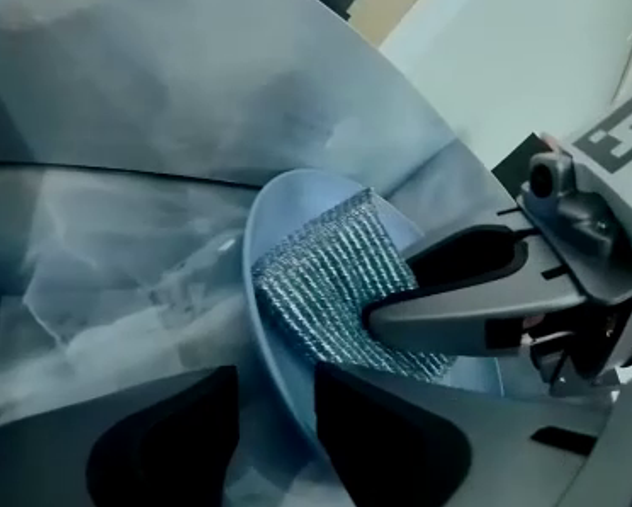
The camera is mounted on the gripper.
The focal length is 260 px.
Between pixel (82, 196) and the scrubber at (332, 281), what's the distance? 0.143 m
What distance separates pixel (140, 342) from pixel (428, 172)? 0.321 m
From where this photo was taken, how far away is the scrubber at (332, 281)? 0.132 m
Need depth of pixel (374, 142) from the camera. 0.213 m
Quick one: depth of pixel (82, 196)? 0.101 m
